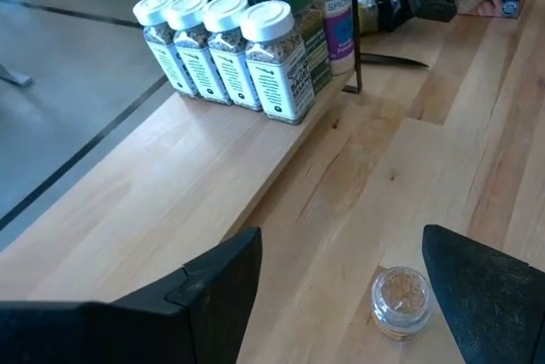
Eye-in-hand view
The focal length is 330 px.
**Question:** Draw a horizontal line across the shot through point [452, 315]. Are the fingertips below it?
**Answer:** No.

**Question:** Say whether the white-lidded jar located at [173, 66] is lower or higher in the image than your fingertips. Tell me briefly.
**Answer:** In the image, the white-lidded jar located at [173, 66] appears higher than the fingertips.

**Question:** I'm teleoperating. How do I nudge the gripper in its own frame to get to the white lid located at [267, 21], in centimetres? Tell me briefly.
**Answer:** 4.4 cm to the left, 8.9 cm up and 19.6 cm forward, relative to the hand.

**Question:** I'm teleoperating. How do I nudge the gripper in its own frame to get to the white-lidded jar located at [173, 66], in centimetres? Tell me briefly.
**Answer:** 16.0 cm to the left, 5.6 cm up and 28.2 cm forward, relative to the hand.

